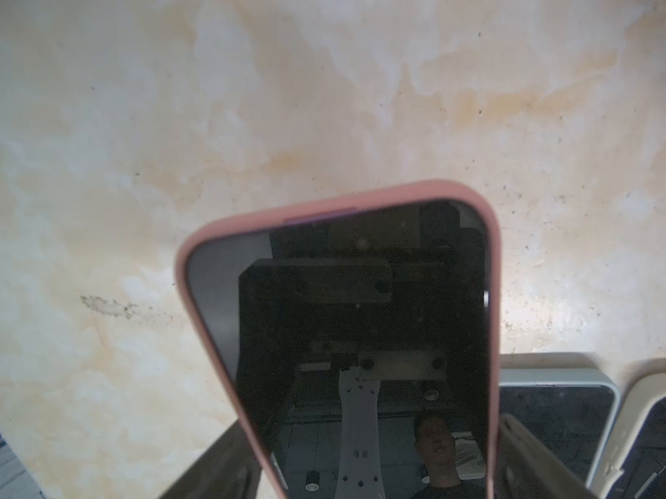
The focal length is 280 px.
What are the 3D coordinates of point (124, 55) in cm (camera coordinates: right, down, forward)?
(-7.9, -7.0, 12.1)

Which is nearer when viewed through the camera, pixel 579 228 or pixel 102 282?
pixel 579 228

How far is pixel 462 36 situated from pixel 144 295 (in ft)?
0.597

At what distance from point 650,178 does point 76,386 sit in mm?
315

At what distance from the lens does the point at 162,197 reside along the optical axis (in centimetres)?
13.8

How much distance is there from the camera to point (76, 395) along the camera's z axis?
0.623 feet

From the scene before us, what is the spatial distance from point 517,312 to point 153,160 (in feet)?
0.591

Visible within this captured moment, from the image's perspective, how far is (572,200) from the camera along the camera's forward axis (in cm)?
10.7

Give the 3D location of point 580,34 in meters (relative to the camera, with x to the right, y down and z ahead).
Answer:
(0.087, -0.071, 0.091)

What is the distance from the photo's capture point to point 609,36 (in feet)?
0.294

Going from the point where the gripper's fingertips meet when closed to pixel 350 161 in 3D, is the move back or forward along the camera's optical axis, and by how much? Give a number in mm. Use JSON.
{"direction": "forward", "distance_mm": 27}

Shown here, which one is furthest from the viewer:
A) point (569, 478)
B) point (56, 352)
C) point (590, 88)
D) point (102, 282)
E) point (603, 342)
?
point (56, 352)

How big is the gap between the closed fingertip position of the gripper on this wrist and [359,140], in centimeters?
9.9

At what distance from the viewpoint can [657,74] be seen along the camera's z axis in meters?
0.090

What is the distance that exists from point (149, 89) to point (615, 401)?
25.6 cm

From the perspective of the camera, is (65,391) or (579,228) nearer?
(579,228)

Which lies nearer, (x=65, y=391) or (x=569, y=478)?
(x=569, y=478)

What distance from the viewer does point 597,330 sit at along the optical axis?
4.83 inches

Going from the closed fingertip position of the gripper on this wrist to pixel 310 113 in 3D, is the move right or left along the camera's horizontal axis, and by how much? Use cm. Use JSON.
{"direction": "left", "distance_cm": 2.0}

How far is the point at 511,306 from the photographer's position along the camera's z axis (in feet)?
0.414

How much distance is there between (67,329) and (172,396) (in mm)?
66

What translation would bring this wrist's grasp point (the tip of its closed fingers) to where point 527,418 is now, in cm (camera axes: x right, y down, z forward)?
(9.5, 3.2, 4.5)

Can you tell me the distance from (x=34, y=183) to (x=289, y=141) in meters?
0.120

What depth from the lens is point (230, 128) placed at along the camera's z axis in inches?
4.85

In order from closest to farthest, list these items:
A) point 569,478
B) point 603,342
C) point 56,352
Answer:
point 569,478
point 603,342
point 56,352

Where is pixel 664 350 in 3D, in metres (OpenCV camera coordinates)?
(0.169, 0.048, 0.120)

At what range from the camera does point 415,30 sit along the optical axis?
10.1 centimetres
